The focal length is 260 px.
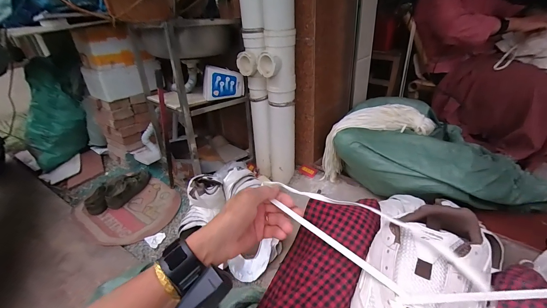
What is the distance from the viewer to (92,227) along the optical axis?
1111mm

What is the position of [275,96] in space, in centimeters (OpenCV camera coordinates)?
(0.6, -22.5, 101.9)

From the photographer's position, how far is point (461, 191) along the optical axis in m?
0.809

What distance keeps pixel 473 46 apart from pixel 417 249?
108.8 centimetres

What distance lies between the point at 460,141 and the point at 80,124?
2.019 metres

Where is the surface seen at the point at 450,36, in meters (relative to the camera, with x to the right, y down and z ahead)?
(0.688, -0.455, 1.014)

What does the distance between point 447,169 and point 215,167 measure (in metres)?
0.911

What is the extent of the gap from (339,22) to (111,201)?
1.245 metres

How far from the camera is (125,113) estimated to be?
1.371m

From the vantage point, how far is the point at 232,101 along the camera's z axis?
1.212 metres

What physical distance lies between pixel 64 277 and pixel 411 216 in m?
1.072

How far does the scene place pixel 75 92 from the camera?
1.535 metres

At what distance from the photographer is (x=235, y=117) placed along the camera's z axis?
1.477m

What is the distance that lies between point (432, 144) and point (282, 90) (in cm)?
55.5

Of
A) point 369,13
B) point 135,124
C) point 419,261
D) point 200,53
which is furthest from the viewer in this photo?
point 135,124

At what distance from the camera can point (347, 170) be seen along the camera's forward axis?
107.5cm

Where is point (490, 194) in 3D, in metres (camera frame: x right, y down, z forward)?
(0.650, 0.121, 0.783)

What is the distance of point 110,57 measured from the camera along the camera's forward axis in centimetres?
125.8

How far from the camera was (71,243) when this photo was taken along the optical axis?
41.42 inches

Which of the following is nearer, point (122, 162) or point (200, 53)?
point (200, 53)

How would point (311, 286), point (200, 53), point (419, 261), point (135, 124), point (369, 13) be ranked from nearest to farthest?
point (419, 261)
point (311, 286)
point (200, 53)
point (369, 13)
point (135, 124)

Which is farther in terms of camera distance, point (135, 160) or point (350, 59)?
point (135, 160)

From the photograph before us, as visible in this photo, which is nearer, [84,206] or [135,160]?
[84,206]
